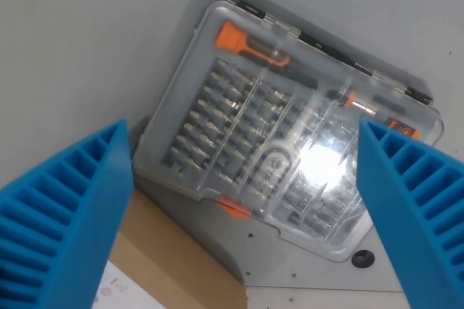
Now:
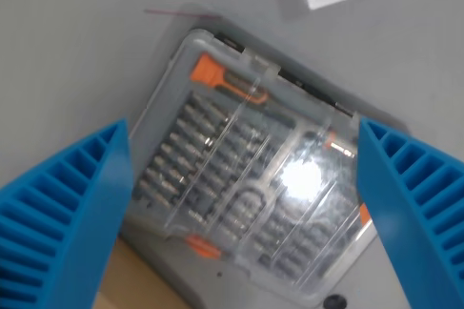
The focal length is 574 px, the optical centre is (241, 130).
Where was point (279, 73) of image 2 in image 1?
[299, 37]
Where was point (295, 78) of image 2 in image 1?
[315, 41]
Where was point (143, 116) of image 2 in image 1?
[172, 85]
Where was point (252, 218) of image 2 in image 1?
[279, 178]
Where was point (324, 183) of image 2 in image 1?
[347, 141]
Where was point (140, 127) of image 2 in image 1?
[169, 95]
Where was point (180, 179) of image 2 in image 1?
[209, 144]
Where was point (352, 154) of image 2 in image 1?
[372, 111]
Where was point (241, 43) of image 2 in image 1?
[261, 9]
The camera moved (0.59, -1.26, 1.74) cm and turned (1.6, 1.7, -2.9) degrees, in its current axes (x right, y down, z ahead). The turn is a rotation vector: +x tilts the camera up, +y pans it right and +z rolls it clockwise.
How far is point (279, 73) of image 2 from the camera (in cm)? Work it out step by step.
In image 1: (299, 37)
Lens distortion: small
With the camera's turn undone = (299, 37) rotated by (-1.6, -1.7, 2.9) degrees = (286, 56)
Disparity in y = 56 - 73 = -17 px
Pixels from centre = 56 - 130 = -74 px
Depth = (focal length * move down - pixels from centre * move ahead) / disparity = (574 * (-1.26) - (-74) * 1.74) / (-17) = (-723.24 - (-128.76)) / (-17) = -594.48 / (-17) = 35.0 cm
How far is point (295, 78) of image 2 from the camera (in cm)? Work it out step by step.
In image 1: (315, 41)
Lens distortion: small
With the camera's turn undone = (315, 41) rotated by (-1.6, -1.7, 2.9) degrees = (301, 61)
Disparity in y = 61 - 78 = -17 px
Pixels from centre = 61 - 130 = -69 px
Depth = (focal length * move down - pixels from centre * move ahead) / disparity = (574 * (-1.26) - (-69) * 1.74) / (-17) = (-723.24 - (-120.06)) / (-17) = -603.18 / (-17) = 35.5 cm
